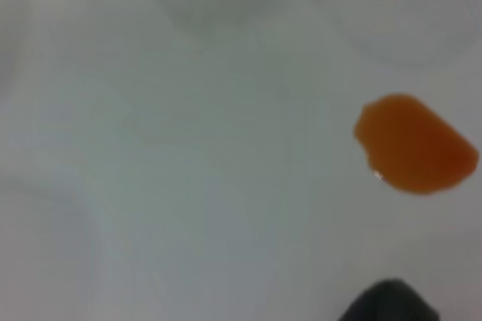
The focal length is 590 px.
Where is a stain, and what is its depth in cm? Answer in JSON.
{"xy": [416, 152], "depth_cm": 26.4}
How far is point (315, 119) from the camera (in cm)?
27.4
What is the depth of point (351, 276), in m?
0.24
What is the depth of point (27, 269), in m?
0.26
